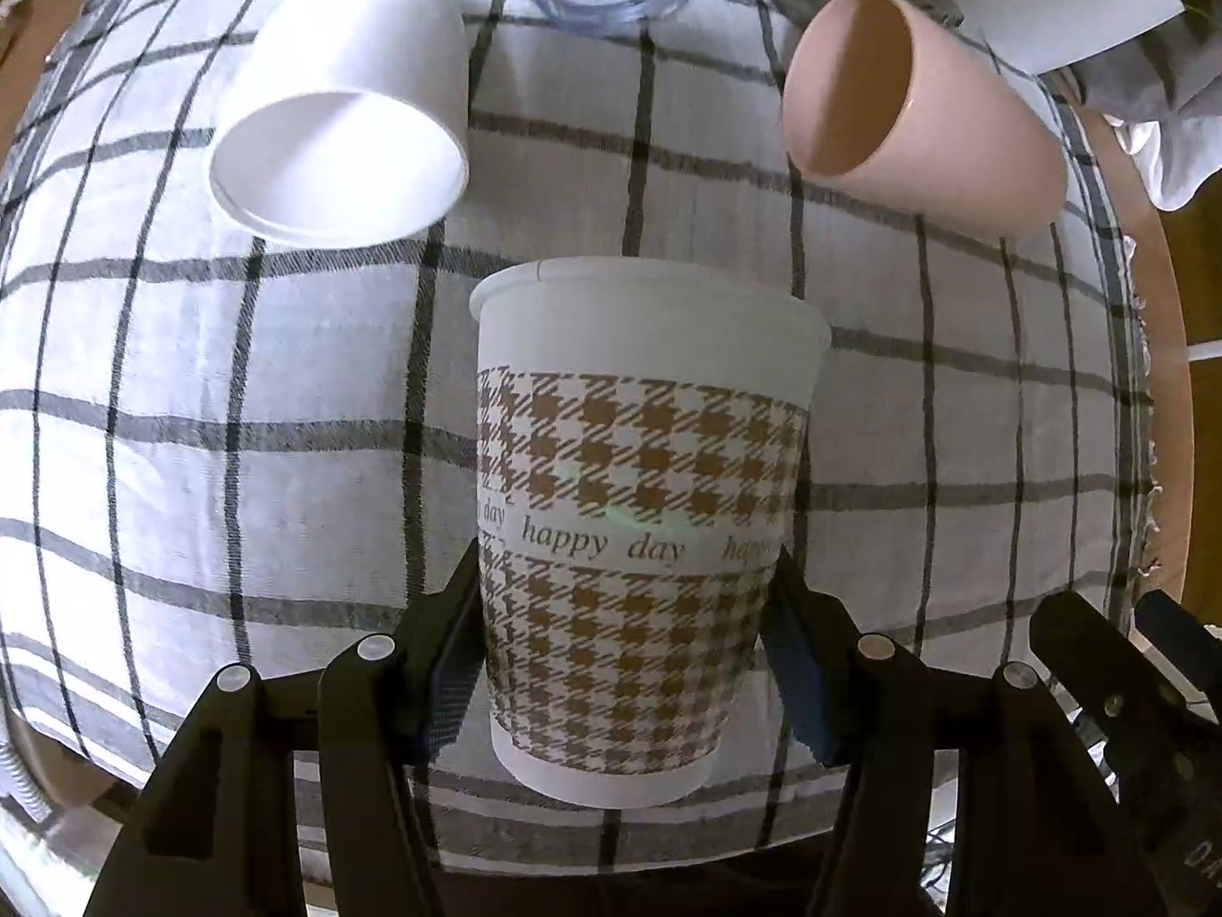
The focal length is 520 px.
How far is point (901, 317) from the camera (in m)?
0.169
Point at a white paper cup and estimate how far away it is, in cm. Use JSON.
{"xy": [642, 394], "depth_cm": 7.3}
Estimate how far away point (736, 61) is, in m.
0.165
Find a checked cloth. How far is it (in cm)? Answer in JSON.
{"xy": [221, 439], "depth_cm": 12.2}
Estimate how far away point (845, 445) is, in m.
0.160
